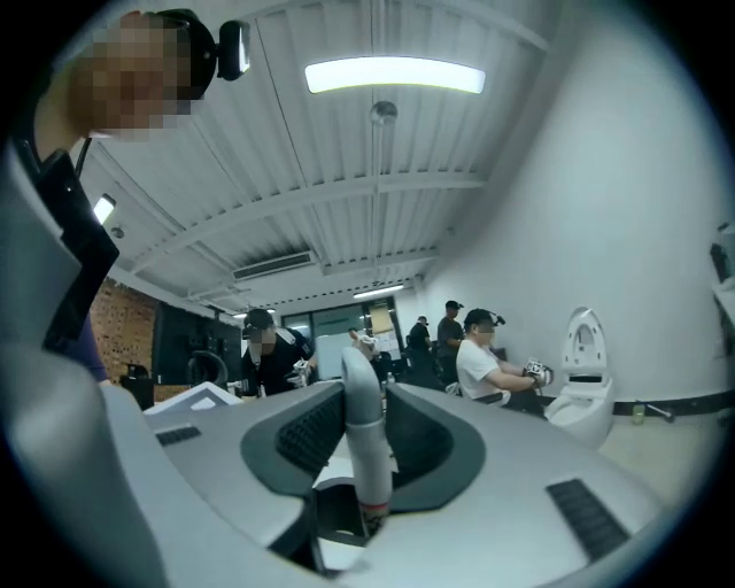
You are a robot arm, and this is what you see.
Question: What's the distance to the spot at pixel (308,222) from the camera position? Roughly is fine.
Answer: 2.3 m

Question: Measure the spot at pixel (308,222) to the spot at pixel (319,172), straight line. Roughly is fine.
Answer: 0.8 m

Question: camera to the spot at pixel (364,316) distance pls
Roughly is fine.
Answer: 4.4 m

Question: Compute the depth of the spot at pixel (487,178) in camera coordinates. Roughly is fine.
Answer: 1.7 m

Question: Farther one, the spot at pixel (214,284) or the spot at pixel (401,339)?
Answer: the spot at pixel (401,339)

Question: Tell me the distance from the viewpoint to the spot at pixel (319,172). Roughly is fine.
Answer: 1.6 m

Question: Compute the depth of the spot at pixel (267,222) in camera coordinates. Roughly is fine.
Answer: 2.1 m

